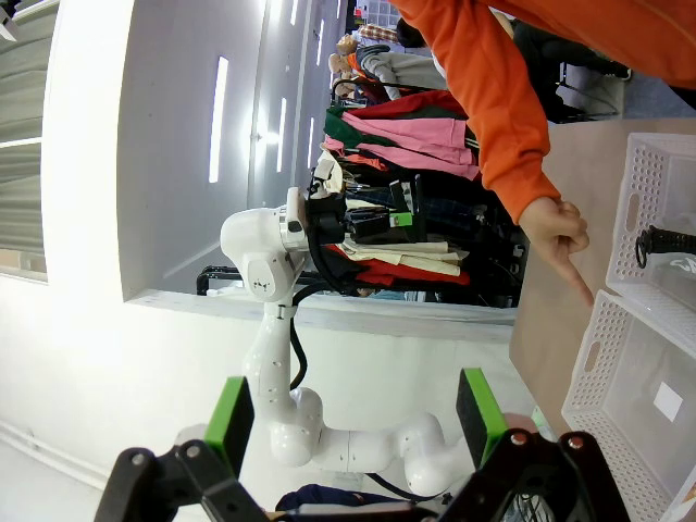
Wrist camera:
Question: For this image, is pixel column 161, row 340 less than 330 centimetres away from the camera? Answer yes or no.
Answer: yes

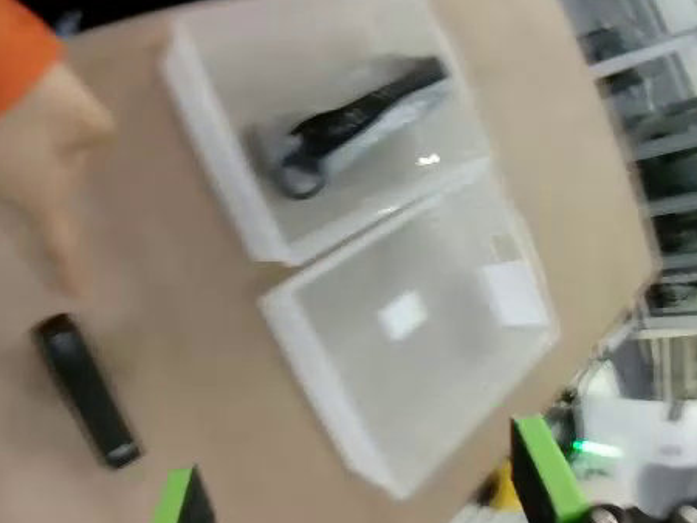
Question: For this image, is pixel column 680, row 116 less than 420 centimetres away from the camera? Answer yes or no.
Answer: yes

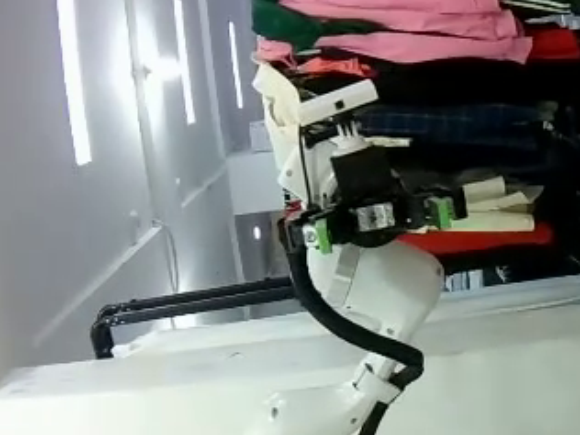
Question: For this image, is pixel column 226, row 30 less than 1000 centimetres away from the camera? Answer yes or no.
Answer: yes

